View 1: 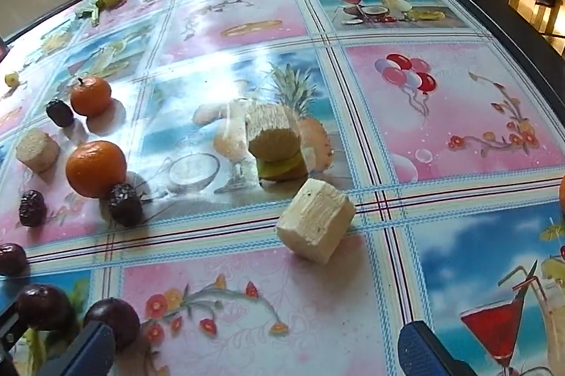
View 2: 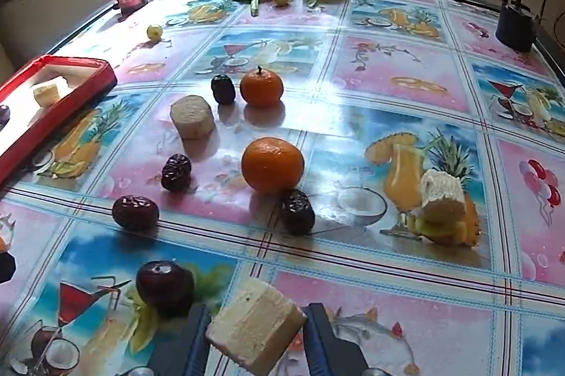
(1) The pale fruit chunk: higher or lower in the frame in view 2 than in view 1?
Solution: lower
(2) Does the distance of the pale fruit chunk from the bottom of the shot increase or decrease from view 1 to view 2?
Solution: decrease
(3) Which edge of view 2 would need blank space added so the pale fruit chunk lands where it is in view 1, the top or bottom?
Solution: bottom
